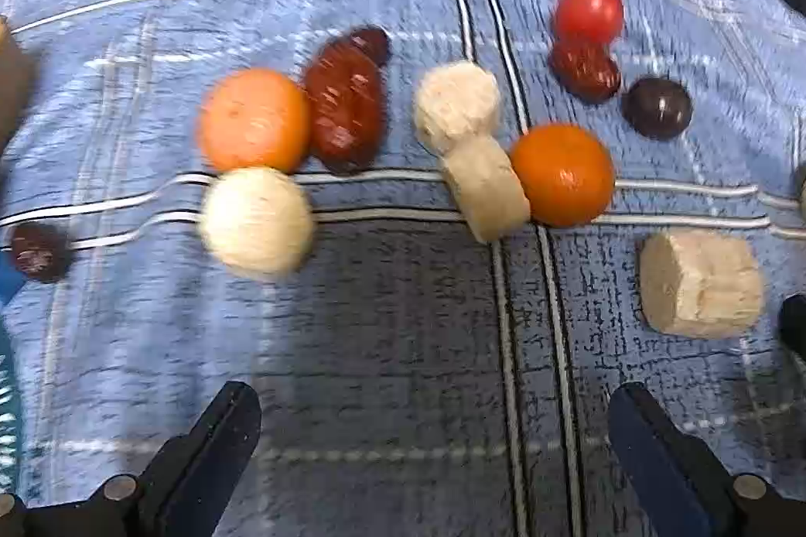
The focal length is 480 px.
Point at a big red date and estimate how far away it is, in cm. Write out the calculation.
Location: (343, 83)
Edges: (311, 109), (384, 100)
Size in the image = √((384 - 311)² + (109 - 100)²) = 74 px
Real size ≈ 2.3 cm
Depth = focal length × real size / size in the image = 480 × 2.3 / 74 = 14.9 cm
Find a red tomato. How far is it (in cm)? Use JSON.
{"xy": [589, 10], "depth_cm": 16.8}
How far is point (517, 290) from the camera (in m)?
0.141
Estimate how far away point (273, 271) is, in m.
0.122
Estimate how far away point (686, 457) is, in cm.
7.3
